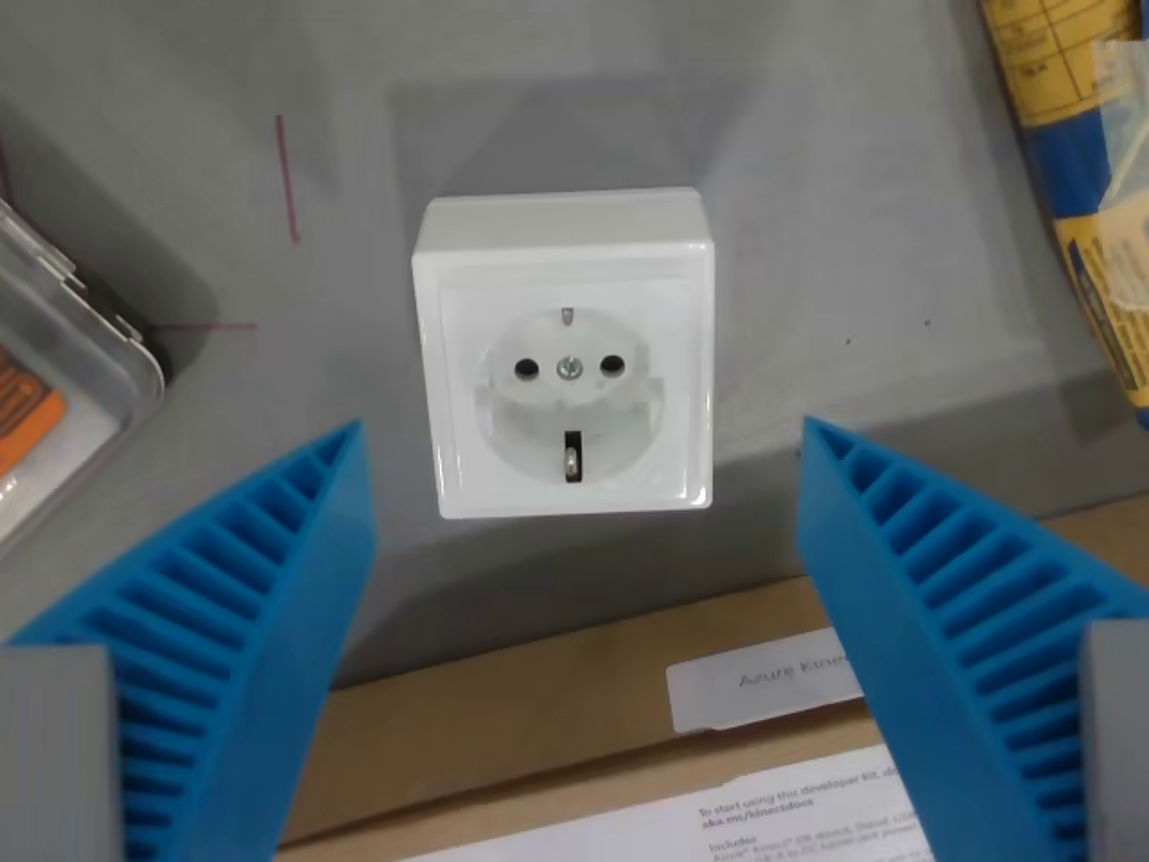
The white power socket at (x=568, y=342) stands 5.0cm high.
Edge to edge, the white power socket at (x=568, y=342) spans 5.9cm.
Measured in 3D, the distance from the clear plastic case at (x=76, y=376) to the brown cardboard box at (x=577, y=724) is 14.3cm.
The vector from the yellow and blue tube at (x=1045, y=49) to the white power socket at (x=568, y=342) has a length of 11.3cm.
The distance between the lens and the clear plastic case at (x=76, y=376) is 24.9cm.
